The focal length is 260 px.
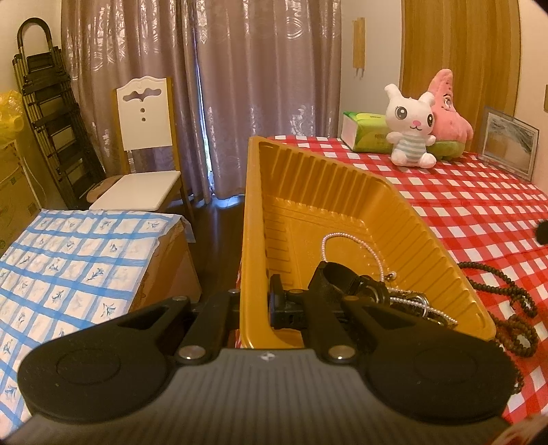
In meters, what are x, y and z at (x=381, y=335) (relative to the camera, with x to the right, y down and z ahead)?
(0.033, 0.035, 0.063)

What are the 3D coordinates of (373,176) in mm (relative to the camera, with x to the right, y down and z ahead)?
(143, -54, 321)

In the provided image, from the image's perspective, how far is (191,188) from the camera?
65.61 inches

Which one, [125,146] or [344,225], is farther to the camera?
[125,146]

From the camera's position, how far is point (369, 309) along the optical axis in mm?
82

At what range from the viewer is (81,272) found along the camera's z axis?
0.598m

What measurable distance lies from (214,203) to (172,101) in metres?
0.785

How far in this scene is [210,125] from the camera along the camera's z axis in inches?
56.52

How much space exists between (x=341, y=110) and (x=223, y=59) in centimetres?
71.9

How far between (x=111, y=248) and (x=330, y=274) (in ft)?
2.396

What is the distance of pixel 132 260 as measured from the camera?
2.130 ft

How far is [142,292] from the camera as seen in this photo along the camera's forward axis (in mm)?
595

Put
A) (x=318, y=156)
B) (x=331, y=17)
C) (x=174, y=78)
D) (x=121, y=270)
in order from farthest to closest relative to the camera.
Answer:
1. (x=174, y=78)
2. (x=331, y=17)
3. (x=121, y=270)
4. (x=318, y=156)

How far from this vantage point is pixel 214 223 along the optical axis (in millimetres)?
1590

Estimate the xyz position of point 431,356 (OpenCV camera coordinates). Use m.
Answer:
(0.043, 0.037, 0.050)

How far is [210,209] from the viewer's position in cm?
170.1

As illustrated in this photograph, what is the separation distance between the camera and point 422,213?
359mm

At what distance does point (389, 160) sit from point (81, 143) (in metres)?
1.983

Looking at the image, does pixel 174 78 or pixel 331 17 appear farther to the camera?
pixel 174 78

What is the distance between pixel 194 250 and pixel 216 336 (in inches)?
54.58

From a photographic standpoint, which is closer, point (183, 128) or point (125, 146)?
point (125, 146)

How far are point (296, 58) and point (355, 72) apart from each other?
0.430 metres

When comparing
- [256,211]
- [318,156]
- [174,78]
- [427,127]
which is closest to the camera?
[256,211]
